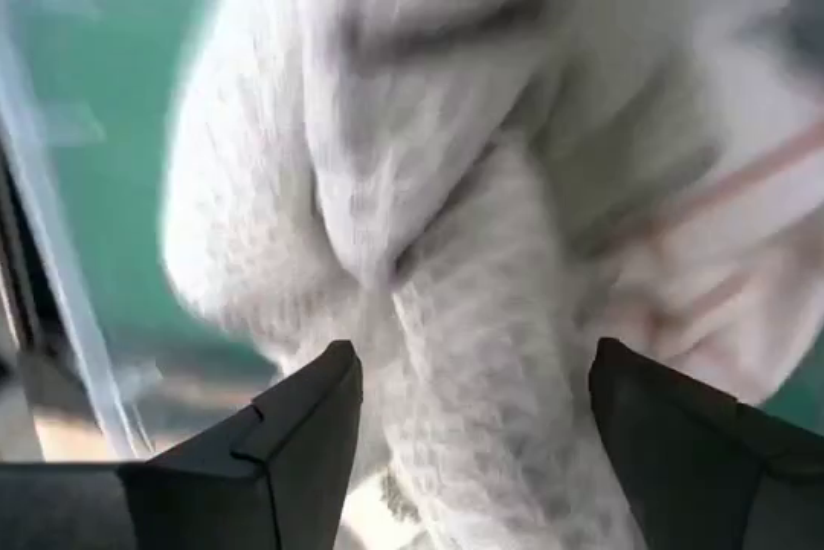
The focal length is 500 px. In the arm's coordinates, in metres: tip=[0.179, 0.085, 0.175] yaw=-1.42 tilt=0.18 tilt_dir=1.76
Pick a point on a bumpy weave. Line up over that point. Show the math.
Bumpy weave: pixel (440, 307)
Where the gripper would land: (474, 365)
Error right in the image ≈ -0.007 m
Error up in the image ≈ 0.012 m
Image right, in the arm's axes = (cos(yaw), sin(yaw)) = (cos(-1.42), sin(-1.42)) = (0.150, -0.989)
Image up, in the arm's axes = (-sin(yaw), cos(yaw)) = (0.989, 0.150)
Move = error right · image right + error up · image up = -0.007 · (0.150, -0.989) + 0.012 · (0.989, 0.150) = (0.011, 0.009) m
Goal = tip + move = (0.179, 0.085) + (0.011, 0.009) = (0.190, 0.094) m
Distance to move = √(0.011² + 0.009²) = 0.014 m
Lined up already (within 0.02 m)? 0.014 < 0.02, so yes
